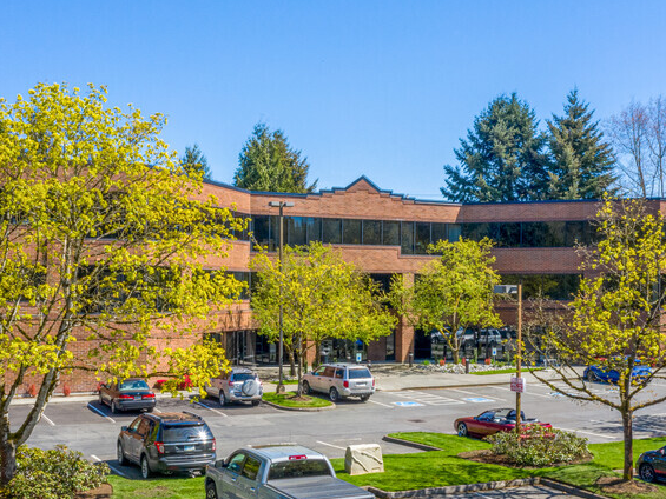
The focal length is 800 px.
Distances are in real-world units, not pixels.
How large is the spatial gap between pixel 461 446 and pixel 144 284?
13294mm

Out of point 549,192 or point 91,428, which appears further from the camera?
point 549,192

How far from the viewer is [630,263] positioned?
2081 cm

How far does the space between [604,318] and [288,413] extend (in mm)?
17351

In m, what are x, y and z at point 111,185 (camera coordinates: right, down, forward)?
(-5.06, -1.46, 18.29)

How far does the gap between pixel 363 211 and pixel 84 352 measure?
22747mm

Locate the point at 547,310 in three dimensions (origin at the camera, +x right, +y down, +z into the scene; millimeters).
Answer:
(14540, 4131, 54476)

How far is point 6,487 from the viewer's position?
1670 cm

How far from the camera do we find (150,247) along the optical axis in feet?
59.2

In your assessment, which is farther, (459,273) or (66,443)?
(459,273)

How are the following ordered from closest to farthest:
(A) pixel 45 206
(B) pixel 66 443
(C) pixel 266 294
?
(A) pixel 45 206
(B) pixel 66 443
(C) pixel 266 294

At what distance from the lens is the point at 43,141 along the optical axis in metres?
17.1

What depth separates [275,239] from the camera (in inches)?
2050

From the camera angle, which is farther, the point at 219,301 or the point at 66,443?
the point at 66,443

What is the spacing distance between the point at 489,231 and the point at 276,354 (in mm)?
17784

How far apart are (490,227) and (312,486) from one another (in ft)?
148

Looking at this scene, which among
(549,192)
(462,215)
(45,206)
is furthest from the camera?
(549,192)

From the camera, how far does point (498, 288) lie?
1019 inches

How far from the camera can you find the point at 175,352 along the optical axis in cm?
1605

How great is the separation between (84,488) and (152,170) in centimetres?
741

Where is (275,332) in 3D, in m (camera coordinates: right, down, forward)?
(-3.04, 4.38, 42.03)

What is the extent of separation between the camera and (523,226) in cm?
5734

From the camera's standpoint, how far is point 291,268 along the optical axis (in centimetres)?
3897
